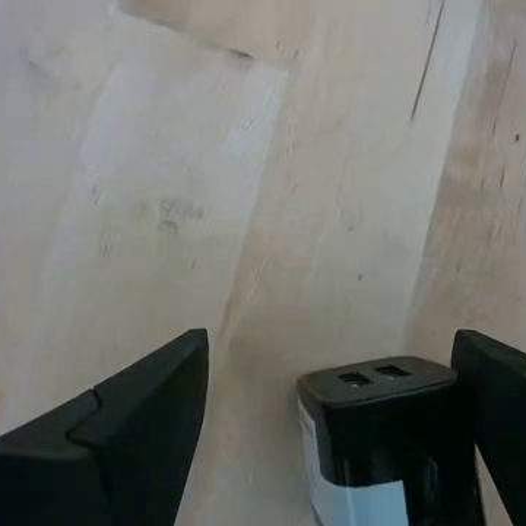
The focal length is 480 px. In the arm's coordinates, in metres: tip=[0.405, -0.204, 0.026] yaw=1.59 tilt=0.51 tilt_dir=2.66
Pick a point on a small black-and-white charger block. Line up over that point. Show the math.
Small black-and-white charger block: at (376, 428)
Spot straight below the gripper: (333, 350)
Error right in the image ≈ 0.000 m
Error up in the image ≈ -0.012 m
Image right, in the arm's axes = (cos(yaw), sin(yaw)) = (cos(1.59), sin(1.59)) = (-0.019, 1.000)
Image up, in the arm's axes = (-sin(yaw), cos(yaw)) = (-1.000, -0.019)
Move = error right × image right + error up × image up = 0.000 × (-0.019, 1.000) + (-0.012) × (-1.000, -0.019) = (0.012, 0.000) m
Goal = tip + move = (0.405, -0.204) + (0.012, 0.000) = (0.417, -0.204) m
Length of the move = √(0.012² + 0.000²) = 0.012 m
Lined up to begin with (within 0.02 m)? 0.012 < 0.02, so yes
